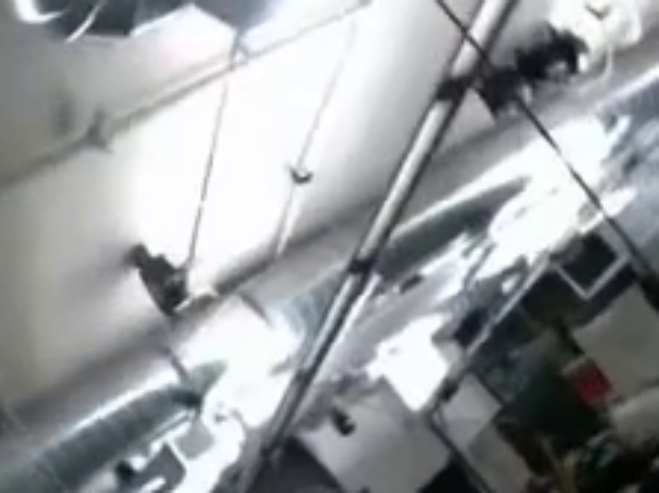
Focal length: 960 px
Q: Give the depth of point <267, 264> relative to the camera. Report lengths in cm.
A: 417.2 centimeters.
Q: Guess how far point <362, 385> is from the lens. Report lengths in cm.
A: 508.7 centimeters.
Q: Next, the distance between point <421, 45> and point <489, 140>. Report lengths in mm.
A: 1002 millimeters.
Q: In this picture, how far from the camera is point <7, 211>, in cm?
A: 289.5 centimeters.
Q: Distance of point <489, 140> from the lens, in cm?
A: 457.2 centimeters.
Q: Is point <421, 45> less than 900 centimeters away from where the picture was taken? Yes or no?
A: Yes.
